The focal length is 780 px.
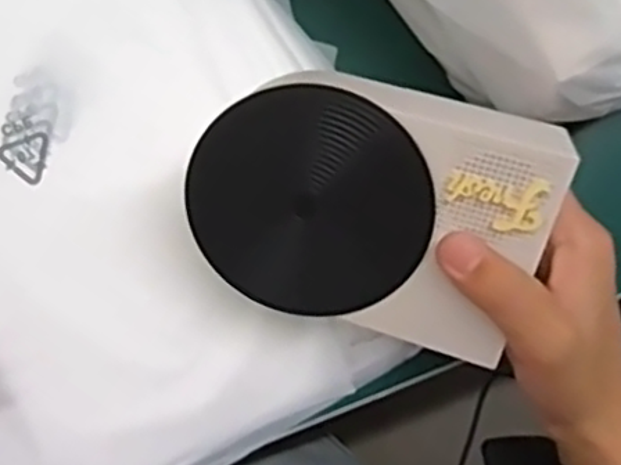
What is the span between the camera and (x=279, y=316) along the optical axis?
380 millimetres

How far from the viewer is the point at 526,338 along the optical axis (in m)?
0.321

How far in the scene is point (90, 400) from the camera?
36.1 cm

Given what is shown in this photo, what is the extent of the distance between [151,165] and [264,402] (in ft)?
0.400

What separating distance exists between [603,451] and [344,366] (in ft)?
0.345

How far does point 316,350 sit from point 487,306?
92 mm

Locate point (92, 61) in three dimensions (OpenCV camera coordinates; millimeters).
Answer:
(-107, -85, 372)

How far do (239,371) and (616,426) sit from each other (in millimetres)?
153

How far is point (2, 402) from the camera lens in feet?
1.159

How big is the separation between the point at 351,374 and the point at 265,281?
7.3cm

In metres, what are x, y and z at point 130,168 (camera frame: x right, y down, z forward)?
(-0.086, -0.031, 0.369)

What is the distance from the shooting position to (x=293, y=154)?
0.323m

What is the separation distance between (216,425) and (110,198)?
4.59 inches

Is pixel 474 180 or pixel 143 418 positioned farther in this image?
pixel 143 418

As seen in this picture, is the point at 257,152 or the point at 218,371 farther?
the point at 218,371

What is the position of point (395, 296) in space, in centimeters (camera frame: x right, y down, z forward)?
(3.2, 2.5, 33.8)

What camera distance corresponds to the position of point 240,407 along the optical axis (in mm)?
374

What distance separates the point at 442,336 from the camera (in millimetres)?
339

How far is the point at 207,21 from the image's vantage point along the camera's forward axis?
0.385m

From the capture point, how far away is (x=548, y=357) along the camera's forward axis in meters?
0.323

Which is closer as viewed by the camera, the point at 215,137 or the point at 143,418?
the point at 215,137
